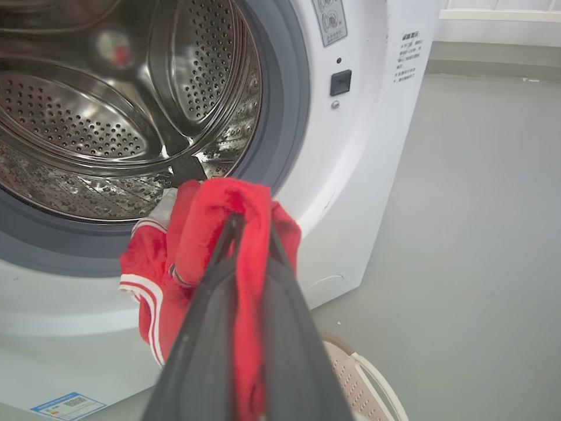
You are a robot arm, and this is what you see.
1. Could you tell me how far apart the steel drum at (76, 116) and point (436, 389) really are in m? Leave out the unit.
0.832
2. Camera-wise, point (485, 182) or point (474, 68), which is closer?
point (485, 182)
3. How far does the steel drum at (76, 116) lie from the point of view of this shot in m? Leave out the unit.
0.523
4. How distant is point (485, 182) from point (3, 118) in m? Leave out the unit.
1.184
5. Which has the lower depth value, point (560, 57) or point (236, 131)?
point (236, 131)
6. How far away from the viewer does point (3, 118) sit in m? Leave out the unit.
0.472
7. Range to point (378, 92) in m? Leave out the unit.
0.301
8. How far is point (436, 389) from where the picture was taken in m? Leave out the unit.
0.524
